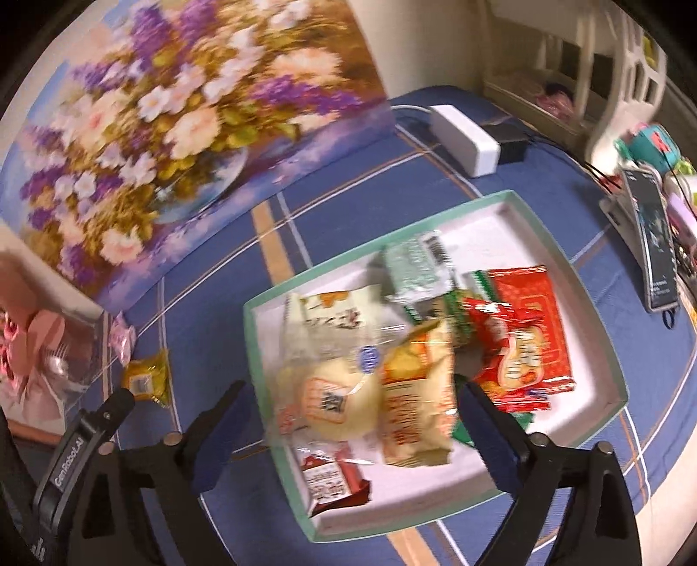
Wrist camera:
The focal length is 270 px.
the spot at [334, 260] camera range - 9.4 inches
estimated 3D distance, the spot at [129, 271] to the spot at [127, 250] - 1.7 inches
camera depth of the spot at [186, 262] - 13.9 inches
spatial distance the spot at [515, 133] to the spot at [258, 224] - 14.1 inches
